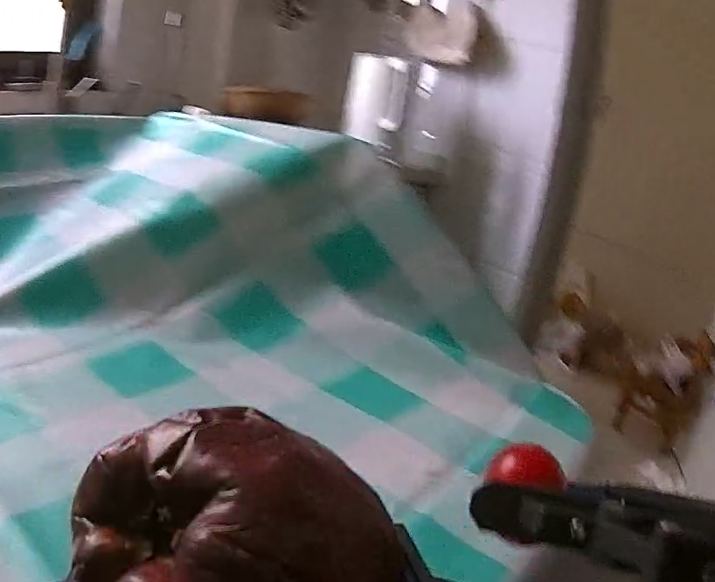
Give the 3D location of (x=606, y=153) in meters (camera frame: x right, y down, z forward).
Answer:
(1.371, -0.796, 2.671)

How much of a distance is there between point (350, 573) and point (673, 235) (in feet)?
9.866

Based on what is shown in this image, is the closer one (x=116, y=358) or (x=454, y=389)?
(x=116, y=358)

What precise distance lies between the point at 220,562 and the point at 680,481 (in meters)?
2.242

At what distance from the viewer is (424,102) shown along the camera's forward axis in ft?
4.604

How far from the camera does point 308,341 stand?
0.405 meters

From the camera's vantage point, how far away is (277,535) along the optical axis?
0.068m

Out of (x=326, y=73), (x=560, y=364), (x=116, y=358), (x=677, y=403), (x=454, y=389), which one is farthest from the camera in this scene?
(x=560, y=364)

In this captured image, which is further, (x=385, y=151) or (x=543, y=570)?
(x=385, y=151)

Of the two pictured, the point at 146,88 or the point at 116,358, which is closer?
the point at 116,358

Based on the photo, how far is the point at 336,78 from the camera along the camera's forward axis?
4.816ft

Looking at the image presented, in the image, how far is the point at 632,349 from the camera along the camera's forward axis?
2643 millimetres

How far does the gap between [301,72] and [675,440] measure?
6.643ft

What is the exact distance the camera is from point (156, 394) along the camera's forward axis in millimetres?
302

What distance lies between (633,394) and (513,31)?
1.652 m

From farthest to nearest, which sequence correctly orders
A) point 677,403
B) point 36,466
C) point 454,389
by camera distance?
1. point 677,403
2. point 454,389
3. point 36,466

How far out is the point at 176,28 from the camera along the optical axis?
1.155 meters

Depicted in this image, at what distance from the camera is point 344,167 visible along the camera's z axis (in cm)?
50.4

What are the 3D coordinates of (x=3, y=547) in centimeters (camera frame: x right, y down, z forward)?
(-14.0, 9.8, 16.2)

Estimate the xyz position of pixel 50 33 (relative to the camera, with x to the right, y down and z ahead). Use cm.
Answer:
(-69.9, -68.3, 106.9)

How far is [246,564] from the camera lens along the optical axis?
63mm

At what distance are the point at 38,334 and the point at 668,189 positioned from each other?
2.949 meters

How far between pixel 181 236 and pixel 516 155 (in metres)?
1.082
